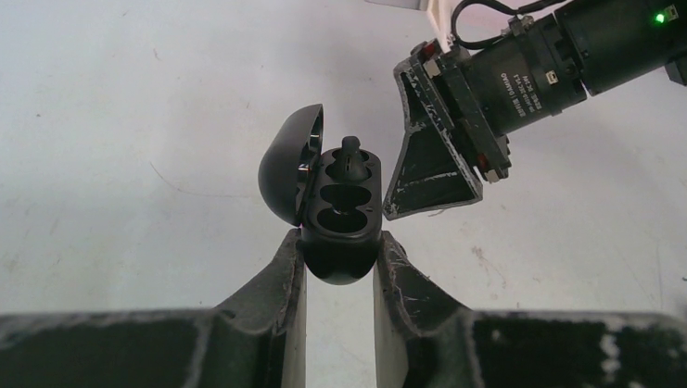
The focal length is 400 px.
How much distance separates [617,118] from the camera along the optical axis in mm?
576

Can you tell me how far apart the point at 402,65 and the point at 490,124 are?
2.63 inches

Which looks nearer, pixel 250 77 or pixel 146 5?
pixel 250 77

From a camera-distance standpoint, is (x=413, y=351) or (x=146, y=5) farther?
(x=146, y=5)

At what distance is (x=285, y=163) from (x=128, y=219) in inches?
8.14

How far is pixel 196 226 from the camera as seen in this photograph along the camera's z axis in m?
0.287

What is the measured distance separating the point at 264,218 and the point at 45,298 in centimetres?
14.0

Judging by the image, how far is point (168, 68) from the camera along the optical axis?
38.3cm

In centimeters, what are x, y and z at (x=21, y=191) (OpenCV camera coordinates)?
(-21.5, -0.2, 26.9)

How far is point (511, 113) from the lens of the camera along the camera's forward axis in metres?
0.239

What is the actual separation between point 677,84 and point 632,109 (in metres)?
0.227

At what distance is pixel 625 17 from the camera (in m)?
0.201

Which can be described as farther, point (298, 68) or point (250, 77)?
point (298, 68)

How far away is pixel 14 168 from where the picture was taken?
278 mm

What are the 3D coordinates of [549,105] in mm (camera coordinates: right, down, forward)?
(122, -53, 231)

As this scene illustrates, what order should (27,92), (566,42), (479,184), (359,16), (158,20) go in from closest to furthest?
(566,42), (479,184), (27,92), (158,20), (359,16)

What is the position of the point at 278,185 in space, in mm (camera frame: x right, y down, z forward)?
(-18, -2, 115)

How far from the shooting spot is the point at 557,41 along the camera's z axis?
0.218 m

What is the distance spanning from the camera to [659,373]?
0.101 ft

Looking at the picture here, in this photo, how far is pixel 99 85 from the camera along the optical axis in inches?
13.65

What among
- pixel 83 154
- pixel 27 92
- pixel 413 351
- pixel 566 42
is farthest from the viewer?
pixel 27 92

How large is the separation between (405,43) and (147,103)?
1.131 feet

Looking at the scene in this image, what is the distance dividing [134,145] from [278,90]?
0.150 m
